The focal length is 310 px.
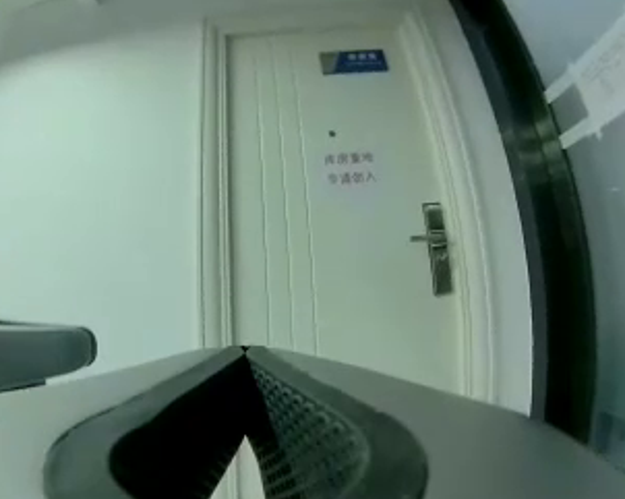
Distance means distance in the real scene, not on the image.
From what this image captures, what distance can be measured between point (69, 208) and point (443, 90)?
1.63 m

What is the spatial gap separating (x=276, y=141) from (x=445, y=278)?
2.677 feet

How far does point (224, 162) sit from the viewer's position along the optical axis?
1.11 meters

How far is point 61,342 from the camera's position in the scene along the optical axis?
133 millimetres

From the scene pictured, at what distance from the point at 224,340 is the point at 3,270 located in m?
1.07

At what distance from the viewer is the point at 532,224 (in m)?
1.13

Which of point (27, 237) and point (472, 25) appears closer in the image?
point (27, 237)

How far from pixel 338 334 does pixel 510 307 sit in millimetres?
650

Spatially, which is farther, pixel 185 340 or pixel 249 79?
pixel 249 79

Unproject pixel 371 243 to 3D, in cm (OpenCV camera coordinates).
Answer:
(21.4, -2.0, 115.2)

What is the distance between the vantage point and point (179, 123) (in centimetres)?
109.1

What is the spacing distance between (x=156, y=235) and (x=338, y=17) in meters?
1.23

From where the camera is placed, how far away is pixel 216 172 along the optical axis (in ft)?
3.59

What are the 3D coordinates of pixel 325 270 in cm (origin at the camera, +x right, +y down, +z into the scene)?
(4.9, 7.4, 113.6)

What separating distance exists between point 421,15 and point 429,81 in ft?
1.21

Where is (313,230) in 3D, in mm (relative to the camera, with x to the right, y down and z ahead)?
(5, -67, 1143)

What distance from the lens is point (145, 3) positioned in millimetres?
1129

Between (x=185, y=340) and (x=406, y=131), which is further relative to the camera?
(x=406, y=131)

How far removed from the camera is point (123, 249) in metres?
1.04

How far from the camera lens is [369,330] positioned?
113.0 centimetres

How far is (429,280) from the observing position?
115.5 cm
